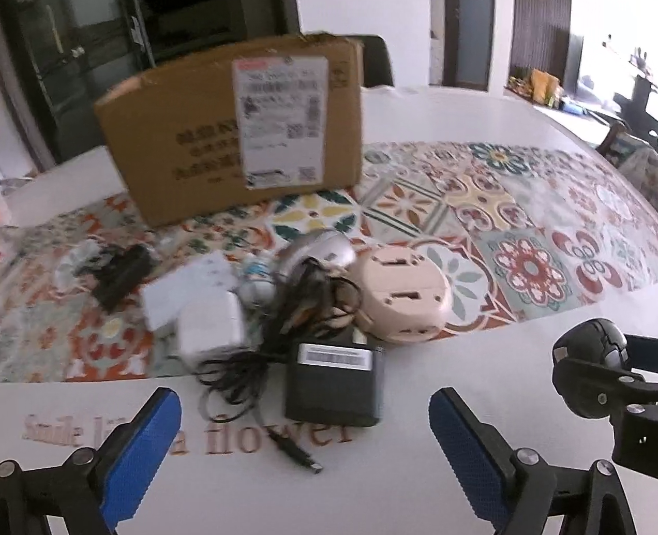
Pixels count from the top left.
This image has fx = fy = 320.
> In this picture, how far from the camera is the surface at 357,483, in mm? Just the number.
145
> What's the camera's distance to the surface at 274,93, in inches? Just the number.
9.3
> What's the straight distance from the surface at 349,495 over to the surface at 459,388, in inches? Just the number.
3.7
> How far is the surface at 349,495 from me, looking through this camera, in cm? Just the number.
14.1
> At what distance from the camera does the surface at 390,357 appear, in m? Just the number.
0.199
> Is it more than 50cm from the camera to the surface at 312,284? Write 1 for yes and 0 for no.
0
